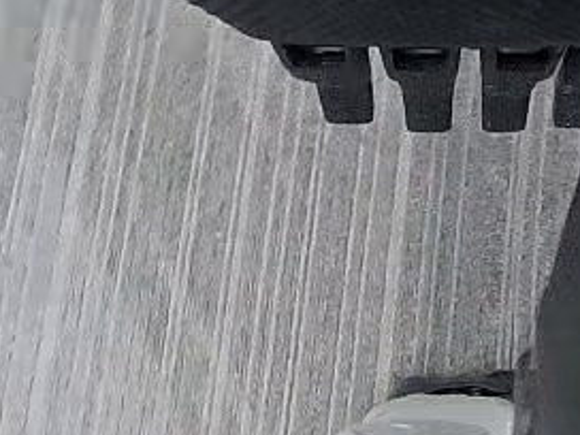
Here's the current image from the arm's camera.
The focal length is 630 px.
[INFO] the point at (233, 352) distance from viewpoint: 62 centimeters
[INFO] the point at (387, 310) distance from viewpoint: 59 centimeters
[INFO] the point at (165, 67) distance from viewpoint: 67 centimeters
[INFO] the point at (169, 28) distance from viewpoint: 68 centimeters
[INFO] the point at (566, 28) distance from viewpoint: 7 centimeters
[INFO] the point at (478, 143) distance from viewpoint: 59 centimeters
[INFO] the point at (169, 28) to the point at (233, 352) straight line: 32 centimeters
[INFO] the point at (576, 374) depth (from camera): 6 centimeters
